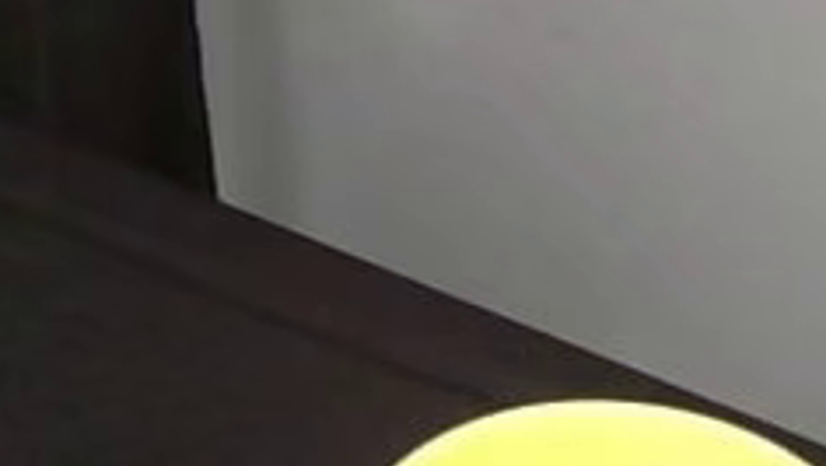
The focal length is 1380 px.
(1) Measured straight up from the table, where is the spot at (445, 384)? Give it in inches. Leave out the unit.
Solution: 0.0
